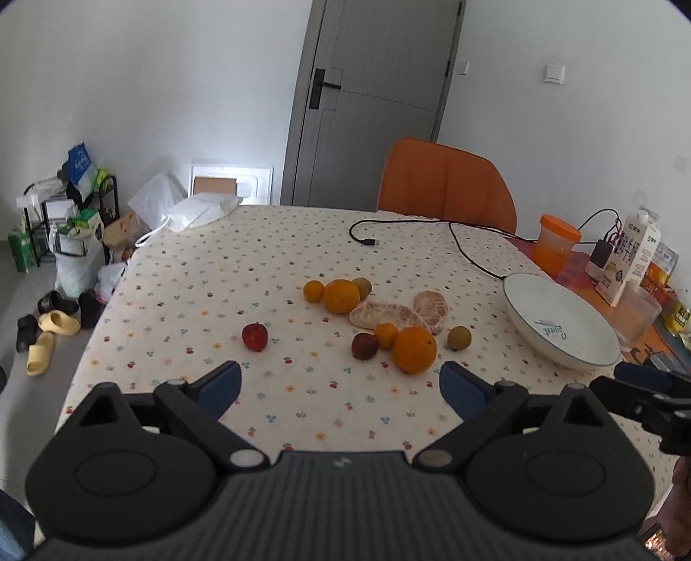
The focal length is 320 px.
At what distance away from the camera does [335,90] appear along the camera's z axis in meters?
1.52

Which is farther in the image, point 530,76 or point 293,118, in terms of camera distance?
point 293,118

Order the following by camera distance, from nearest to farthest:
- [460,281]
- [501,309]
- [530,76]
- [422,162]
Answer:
[501,309], [460,281], [422,162], [530,76]

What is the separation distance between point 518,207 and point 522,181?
0.12 metres

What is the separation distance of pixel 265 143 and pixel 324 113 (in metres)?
0.37

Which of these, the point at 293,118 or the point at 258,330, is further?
the point at 293,118

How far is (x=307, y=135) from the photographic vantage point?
1.63 meters

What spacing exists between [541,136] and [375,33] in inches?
41.82

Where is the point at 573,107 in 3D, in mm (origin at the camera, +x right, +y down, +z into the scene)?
(880, -692, 842)

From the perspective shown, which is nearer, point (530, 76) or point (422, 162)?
point (422, 162)

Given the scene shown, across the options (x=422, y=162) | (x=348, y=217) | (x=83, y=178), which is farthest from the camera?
(x=83, y=178)

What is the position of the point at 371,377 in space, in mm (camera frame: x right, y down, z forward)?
(25, 80, 281)

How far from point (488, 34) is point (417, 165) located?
1.22m

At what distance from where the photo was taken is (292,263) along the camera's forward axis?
429 millimetres

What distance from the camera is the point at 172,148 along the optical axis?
4.847 ft

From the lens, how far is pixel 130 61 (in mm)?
1110

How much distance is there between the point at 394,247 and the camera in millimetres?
533

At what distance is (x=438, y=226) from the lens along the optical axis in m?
0.68

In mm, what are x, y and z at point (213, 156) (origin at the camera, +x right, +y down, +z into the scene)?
(-719, -736, 1572)

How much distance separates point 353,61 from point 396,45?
0.28 metres

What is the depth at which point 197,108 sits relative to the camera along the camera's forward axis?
4.585 ft

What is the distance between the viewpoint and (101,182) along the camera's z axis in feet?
4.21

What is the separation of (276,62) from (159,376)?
1.72m
